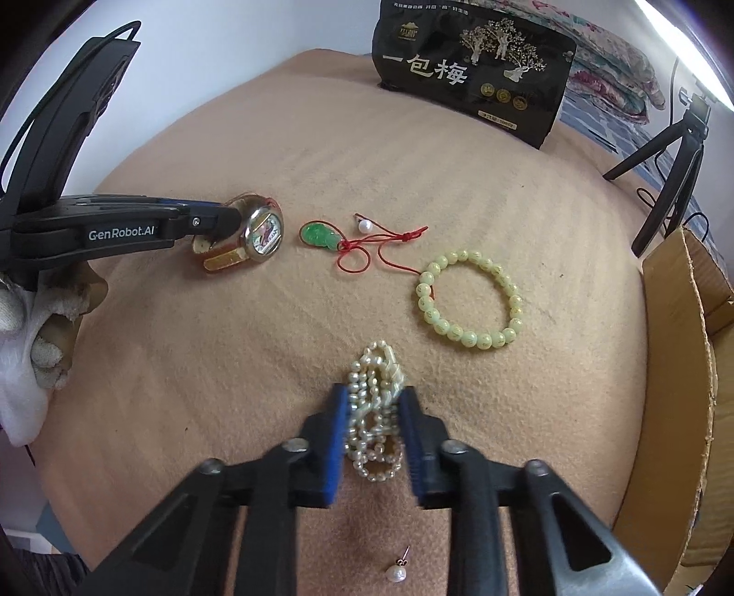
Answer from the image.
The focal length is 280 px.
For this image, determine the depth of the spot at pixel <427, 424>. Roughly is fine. Approximately 4 inches.
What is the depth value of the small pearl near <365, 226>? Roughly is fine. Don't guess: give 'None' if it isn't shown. About 6 inches from the camera.
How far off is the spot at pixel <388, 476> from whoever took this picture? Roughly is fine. It's roughly 4 inches from the lens.
